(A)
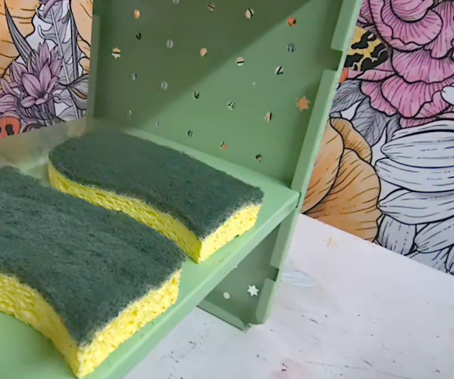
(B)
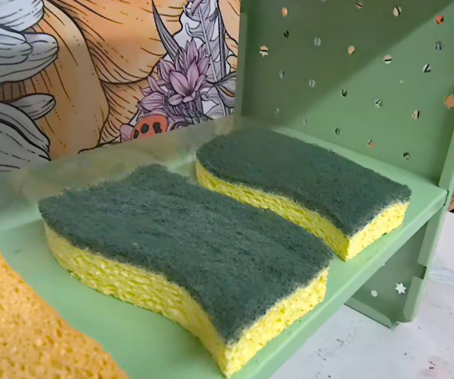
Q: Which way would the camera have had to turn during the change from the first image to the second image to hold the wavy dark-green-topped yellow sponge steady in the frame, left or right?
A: Right.
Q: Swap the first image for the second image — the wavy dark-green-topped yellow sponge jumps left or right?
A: Right.
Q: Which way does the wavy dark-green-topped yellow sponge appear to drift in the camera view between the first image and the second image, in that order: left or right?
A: Right.
